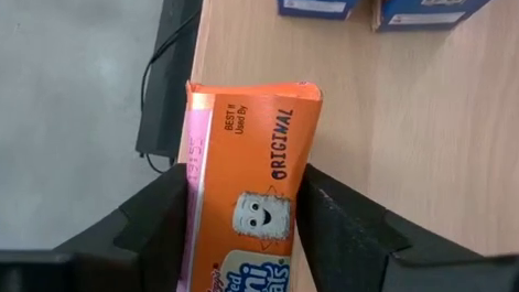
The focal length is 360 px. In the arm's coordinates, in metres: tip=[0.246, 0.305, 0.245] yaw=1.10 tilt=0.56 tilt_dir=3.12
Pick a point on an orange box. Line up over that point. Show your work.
Orange box: pixel (246, 194)
Spot straight below the gripper: (245, 181)
Error right in the picture ≈ 0.004 m
Error up in the picture ≈ -0.002 m
Picture right, in the arm's axes = (cos(yaw), sin(yaw)) = (cos(1.10), sin(1.10)) = (0.454, 0.891)
Picture up, in the arm's axes = (-sin(yaw), cos(yaw)) = (-0.891, 0.454)
Move = error right × picture right + error up × picture up = 0.004 × (0.454, 0.891) + (-0.002) × (-0.891, 0.454) = (0.004, 0.003) m
Goal = tip + move = (0.246, 0.305) + (0.004, 0.003) = (0.250, 0.308) m
Distance to move = √(0.004² + 0.003²) = 0.005 m
Lined up already (within 0.02 m)? 0.005 < 0.02, so yes
